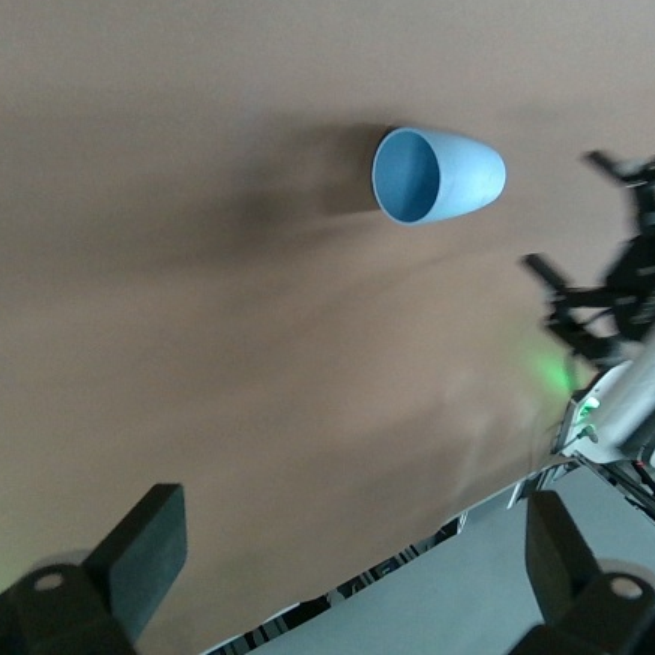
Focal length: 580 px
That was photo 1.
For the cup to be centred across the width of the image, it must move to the left.
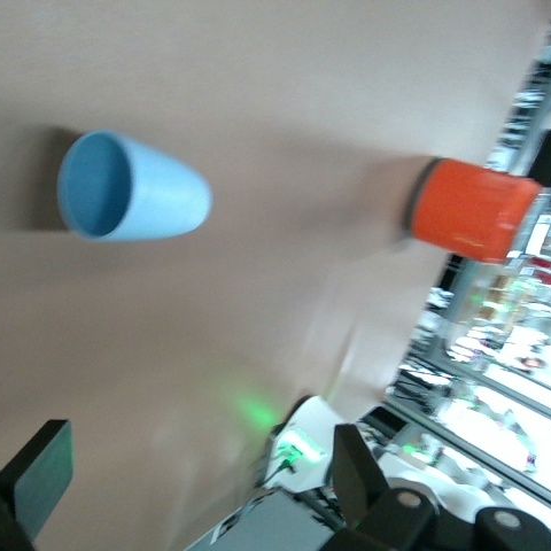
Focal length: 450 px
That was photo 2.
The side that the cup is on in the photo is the left.
